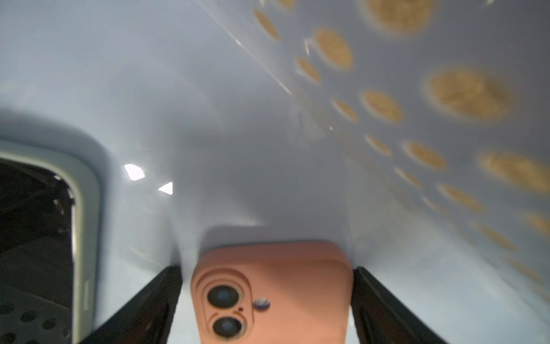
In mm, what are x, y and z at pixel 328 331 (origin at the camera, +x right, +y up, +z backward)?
(29, -73, -91)

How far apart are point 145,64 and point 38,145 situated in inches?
1.83

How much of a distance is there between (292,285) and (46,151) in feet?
0.344

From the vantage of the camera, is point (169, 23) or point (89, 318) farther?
point (89, 318)

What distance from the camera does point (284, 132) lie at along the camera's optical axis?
0.077 meters

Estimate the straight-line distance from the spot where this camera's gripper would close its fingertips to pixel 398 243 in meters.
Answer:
0.071

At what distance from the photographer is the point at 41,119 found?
0.213 ft

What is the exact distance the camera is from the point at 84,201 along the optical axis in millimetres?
70

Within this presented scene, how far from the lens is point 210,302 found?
0.083 meters

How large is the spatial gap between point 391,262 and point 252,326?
0.079 metres

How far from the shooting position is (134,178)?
0.243 feet

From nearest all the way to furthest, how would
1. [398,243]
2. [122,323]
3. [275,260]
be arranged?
[122,323] → [275,260] → [398,243]

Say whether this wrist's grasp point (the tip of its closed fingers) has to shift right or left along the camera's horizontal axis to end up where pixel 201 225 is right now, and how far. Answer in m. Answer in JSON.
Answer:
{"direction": "left", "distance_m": 0.028}

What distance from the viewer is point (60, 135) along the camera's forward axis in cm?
6.7

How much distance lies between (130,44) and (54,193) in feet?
0.182

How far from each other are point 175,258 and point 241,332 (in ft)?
0.144

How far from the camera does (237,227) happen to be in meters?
0.086

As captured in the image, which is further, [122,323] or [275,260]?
[275,260]

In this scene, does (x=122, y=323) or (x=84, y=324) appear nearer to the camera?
(x=122, y=323)

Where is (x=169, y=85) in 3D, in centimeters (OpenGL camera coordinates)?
(-3.4, 2.7, -6.8)

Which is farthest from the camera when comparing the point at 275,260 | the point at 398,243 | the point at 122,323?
the point at 398,243

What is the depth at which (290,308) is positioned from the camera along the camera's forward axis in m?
0.087

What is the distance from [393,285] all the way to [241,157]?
0.112 meters

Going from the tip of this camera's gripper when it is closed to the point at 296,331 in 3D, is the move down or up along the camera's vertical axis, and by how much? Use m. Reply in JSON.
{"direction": "down", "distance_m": 0.022}

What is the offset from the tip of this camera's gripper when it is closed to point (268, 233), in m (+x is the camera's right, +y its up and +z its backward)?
(0.001, 0.021, 0.006)

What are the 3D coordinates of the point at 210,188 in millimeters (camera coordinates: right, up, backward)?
(-23, -8, -80)

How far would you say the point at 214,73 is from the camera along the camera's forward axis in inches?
2.69
